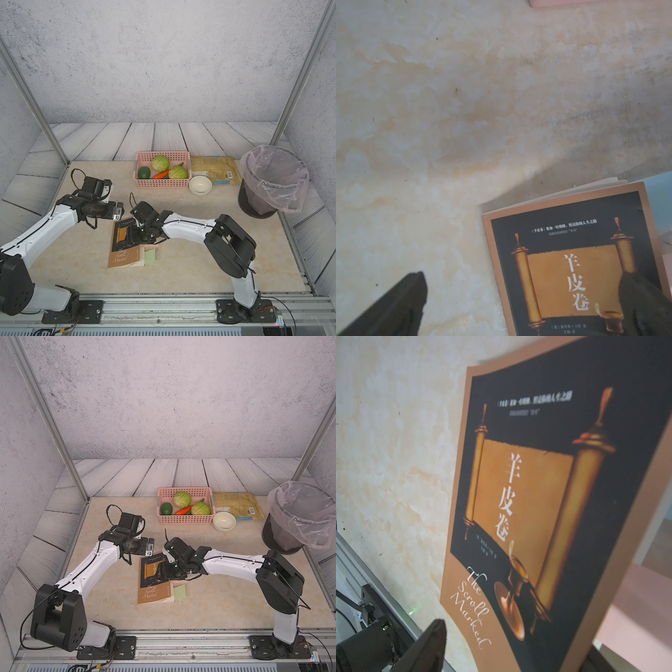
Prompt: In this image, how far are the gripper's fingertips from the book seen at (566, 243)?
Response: 9.4 centimeters

